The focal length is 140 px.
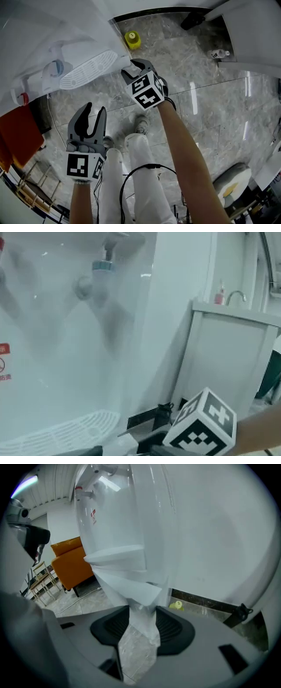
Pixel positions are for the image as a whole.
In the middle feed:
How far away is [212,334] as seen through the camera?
32.16 inches

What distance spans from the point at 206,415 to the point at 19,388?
22.7cm

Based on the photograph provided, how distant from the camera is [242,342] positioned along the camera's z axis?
2.288 ft

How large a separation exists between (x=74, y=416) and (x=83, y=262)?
0.732ft

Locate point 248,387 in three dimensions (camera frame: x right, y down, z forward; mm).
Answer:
(574, 201, 654)

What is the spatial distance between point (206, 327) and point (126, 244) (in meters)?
0.77

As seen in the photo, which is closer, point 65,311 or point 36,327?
point 36,327

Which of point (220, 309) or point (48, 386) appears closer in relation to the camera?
point (48, 386)

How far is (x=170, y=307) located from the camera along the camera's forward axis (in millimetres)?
759

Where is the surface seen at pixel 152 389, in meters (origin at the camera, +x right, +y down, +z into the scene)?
(0.074, 0.263, 0.821)

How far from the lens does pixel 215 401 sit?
18.2cm

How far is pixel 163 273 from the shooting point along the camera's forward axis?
668 millimetres

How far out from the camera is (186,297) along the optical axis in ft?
2.73

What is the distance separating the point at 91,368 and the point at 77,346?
41 mm

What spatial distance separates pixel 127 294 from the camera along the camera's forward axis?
0.695ft

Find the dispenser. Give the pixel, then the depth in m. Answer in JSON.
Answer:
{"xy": [38, 301], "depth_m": 0.141}

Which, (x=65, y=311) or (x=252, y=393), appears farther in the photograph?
(x=252, y=393)

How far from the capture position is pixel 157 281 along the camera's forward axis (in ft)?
2.15
